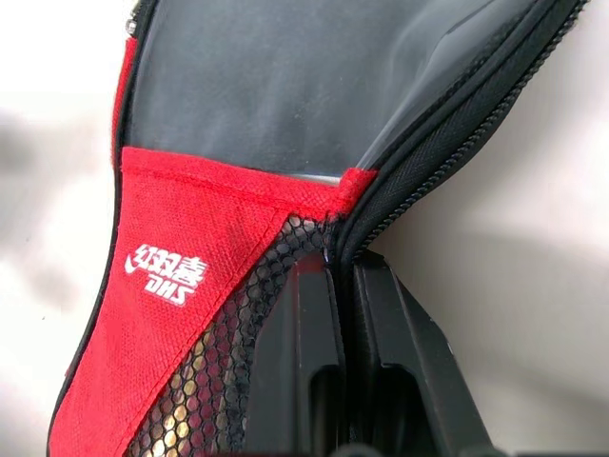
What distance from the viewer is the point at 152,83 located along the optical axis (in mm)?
171

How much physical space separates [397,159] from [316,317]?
0.118ft

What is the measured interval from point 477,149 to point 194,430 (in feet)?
0.319

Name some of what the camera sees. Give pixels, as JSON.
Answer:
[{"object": "mesh pocket", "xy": [205, 381]}]

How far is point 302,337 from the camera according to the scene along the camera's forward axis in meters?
0.063

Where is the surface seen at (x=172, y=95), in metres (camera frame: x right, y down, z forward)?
(-0.055, -0.058, 0.163)

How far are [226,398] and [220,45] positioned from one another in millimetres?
130

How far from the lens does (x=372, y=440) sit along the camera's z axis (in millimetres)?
65

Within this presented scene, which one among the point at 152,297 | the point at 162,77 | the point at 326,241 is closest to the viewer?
the point at 326,241

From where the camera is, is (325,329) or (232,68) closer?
(325,329)

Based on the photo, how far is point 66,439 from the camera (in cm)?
14.3

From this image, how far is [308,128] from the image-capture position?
0.121 meters

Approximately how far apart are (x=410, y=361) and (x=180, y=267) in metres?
0.082

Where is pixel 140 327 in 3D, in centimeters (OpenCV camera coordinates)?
(-5.2, 3.2, 12.2)

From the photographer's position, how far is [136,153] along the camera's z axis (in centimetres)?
15.2

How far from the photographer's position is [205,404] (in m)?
0.099

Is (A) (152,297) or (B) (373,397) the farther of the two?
(A) (152,297)

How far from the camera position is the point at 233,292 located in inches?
4.17
